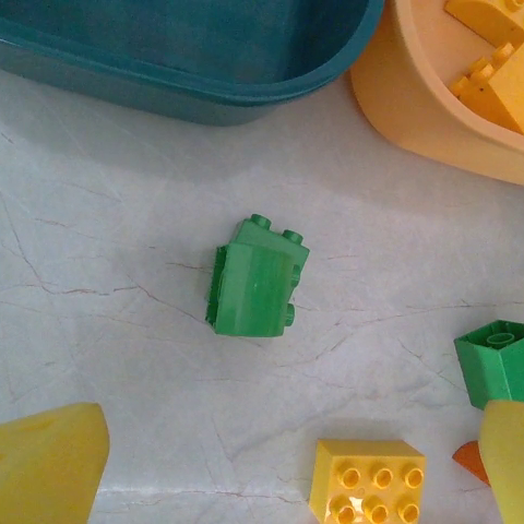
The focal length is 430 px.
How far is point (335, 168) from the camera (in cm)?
20.6
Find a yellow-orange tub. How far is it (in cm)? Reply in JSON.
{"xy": [460, 120], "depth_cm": 14.9}
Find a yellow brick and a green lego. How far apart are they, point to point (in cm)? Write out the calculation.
Yellow brick: pixel (367, 480), depth ~ 18.8 cm
Green lego: pixel (258, 289), depth ~ 15.1 cm
Offset in the image plane ~ 9.8 cm
Depth offset = 18.8 - 15.1 = 3.7 cm
Straight-line distance = sqrt(offset in the image plane**2 + depth offset**2) = sqrt(9.8**2 + 3.7**2) = 10.5 cm
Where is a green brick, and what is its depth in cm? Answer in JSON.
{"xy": [509, 364], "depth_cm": 19.7}
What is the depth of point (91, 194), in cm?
17.4
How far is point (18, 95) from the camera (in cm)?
16.6
